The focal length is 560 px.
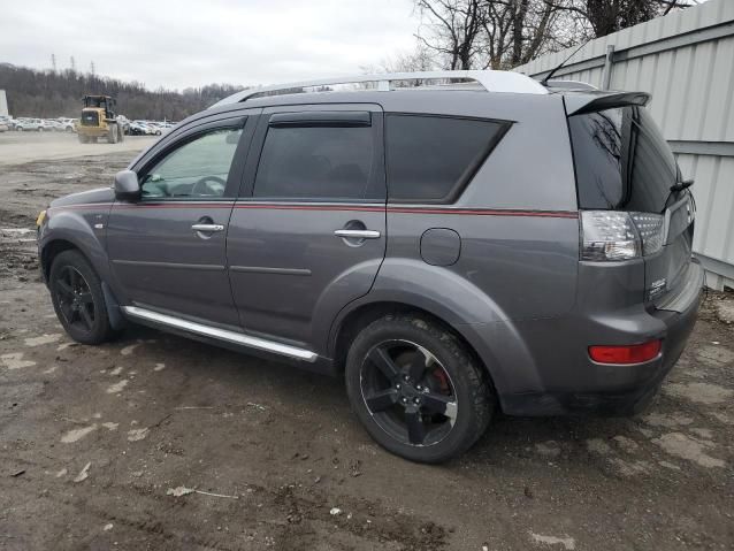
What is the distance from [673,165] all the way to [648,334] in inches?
45.4

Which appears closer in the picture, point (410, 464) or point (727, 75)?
point (410, 464)

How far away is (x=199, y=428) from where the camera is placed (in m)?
3.18

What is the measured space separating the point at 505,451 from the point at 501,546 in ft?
2.34

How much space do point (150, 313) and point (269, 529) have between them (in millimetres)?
2000

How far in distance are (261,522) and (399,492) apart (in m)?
0.64

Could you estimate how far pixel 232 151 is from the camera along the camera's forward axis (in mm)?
3366

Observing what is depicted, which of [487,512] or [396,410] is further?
[396,410]

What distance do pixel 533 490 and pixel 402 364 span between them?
2.77 ft

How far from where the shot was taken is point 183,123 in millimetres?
3659

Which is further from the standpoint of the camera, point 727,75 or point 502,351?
point 727,75

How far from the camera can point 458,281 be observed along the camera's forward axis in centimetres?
249

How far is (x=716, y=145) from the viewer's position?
5.07 meters

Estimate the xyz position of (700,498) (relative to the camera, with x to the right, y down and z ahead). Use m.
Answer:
(1.51, 1.01, 2.54)

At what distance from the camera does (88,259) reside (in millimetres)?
4113

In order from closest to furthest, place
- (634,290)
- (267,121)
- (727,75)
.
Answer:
(634,290)
(267,121)
(727,75)

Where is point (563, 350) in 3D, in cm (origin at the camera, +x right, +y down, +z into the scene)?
(82, 31, 234)

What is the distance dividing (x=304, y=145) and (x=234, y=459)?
171 cm

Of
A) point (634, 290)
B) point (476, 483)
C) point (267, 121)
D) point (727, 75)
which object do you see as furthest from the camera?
point (727, 75)

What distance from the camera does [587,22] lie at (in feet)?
57.8

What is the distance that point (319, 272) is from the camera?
2.88 metres

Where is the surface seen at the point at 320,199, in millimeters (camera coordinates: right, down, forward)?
(-243, -397, 2929)

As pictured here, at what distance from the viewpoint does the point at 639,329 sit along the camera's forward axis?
226cm
